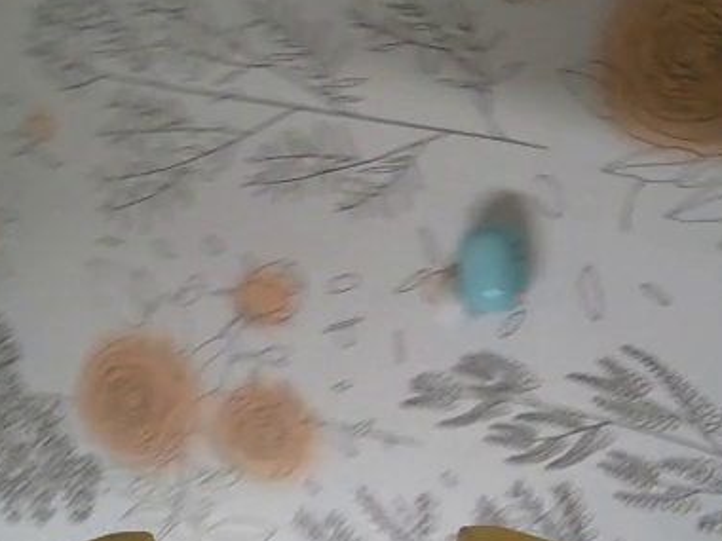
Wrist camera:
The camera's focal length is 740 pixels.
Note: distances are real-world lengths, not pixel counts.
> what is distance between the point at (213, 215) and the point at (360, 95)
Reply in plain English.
~52 mm
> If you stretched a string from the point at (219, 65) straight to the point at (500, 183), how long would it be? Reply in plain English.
Roughly 83 mm.
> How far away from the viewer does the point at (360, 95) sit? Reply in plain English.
That's 191 mm.
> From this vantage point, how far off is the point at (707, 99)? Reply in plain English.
169 mm, roughly.
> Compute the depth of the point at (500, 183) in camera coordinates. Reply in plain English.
Looks like 183 mm.
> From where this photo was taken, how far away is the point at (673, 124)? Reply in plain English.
Somewhere near 171 mm.
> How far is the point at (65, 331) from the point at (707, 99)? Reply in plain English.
Roughly 185 mm in a straight line.
